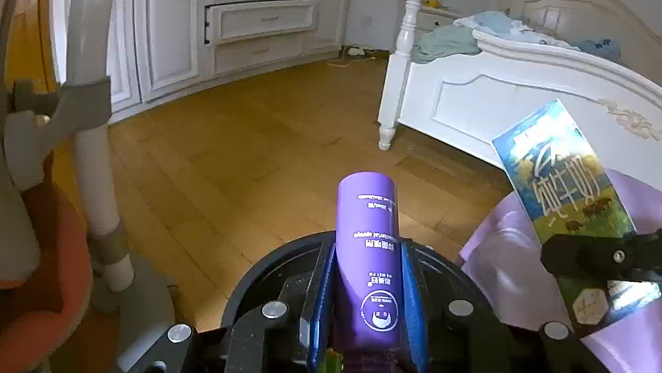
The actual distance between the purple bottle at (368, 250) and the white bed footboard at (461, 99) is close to 117.5 cm.
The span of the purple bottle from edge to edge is 2.2 cm.
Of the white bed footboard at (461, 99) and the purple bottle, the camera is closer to the purple bottle.
